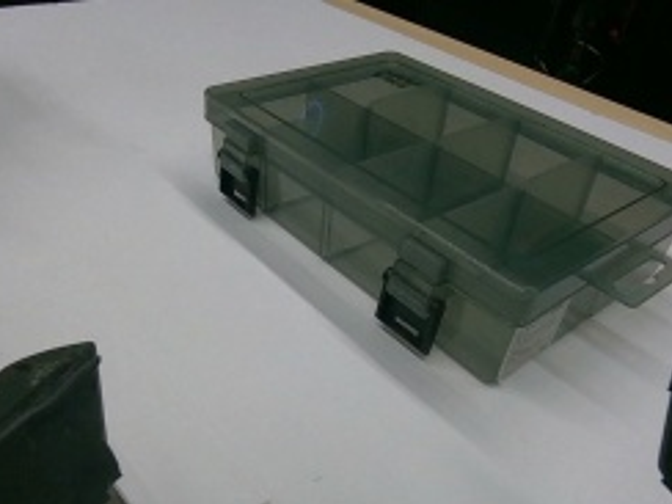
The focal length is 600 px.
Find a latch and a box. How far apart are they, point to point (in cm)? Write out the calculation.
Latch: at (411, 307), depth ≈ 21.9 cm
Box: at (497, 224), depth ≈ 24.9 cm
Difference in the image plane ≈ 5.3 cm
Depth difference = 24.9 − 21.9 = 3.0 cm
Straight-line distance = √(difference in the image plane² + depth difference²) = √(5.3² + 3.0²) = 6.1 cm
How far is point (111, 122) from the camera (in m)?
0.364
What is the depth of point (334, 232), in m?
0.254
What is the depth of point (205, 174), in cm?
32.3
